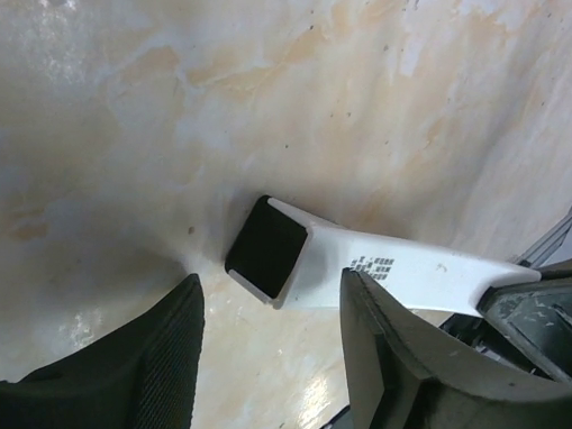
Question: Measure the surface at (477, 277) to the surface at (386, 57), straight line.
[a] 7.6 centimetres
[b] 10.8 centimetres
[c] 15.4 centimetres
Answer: b

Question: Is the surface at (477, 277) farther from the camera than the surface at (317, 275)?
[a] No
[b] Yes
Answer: b

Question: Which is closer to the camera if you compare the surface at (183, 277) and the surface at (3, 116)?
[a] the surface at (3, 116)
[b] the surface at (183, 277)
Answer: a

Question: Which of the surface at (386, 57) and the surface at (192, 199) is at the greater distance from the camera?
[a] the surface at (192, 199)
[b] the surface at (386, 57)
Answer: b

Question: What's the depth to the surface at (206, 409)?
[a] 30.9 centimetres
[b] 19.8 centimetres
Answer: b

